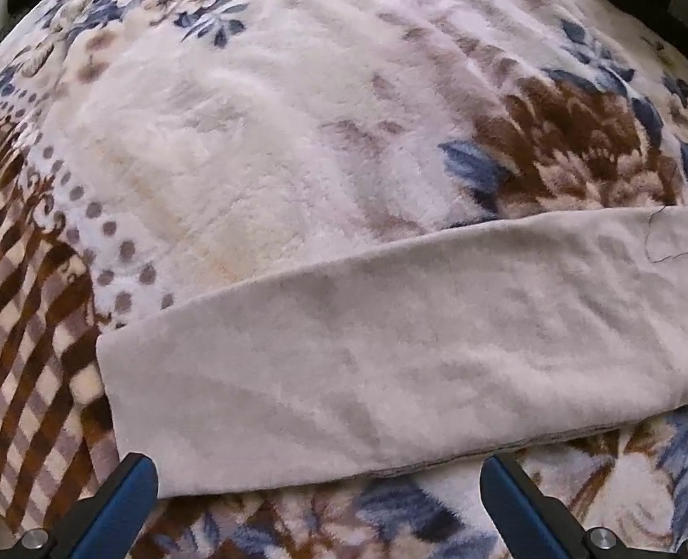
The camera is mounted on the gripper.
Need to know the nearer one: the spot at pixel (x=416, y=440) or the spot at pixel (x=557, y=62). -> The spot at pixel (x=416, y=440) is closer to the camera.
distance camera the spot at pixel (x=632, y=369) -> Approximately 148 mm.
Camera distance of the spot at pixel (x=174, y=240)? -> Estimated at 170 mm.
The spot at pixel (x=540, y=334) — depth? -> Its depth is about 157 mm.
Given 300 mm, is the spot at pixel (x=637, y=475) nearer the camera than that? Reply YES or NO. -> YES.
